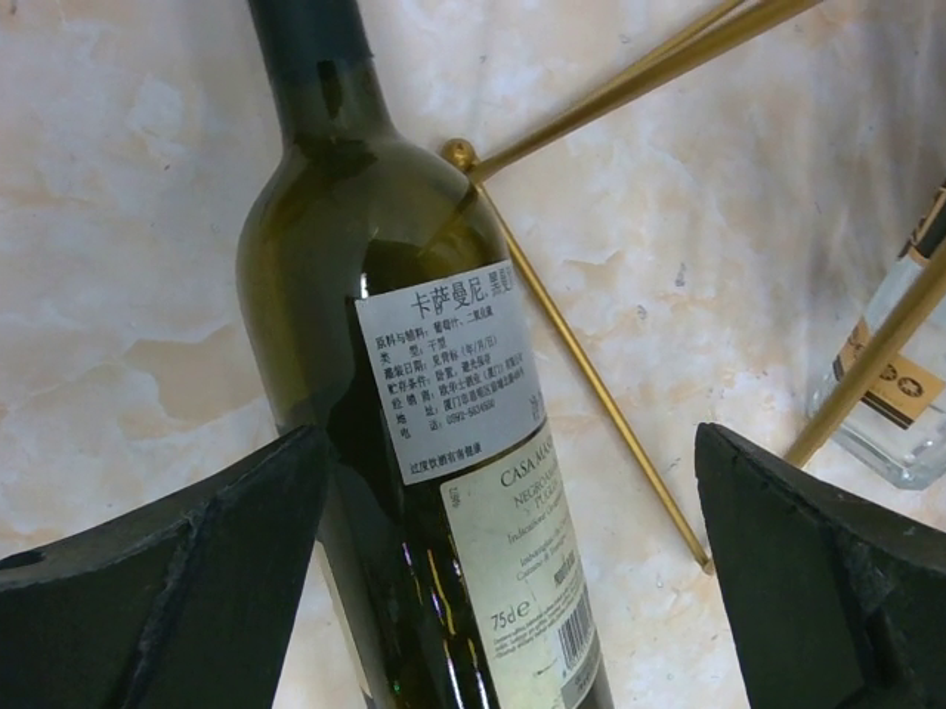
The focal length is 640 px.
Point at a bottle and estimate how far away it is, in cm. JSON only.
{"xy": [379, 288], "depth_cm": 14.6}
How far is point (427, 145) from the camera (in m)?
0.22
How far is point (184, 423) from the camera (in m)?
0.20
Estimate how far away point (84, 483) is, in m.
0.18
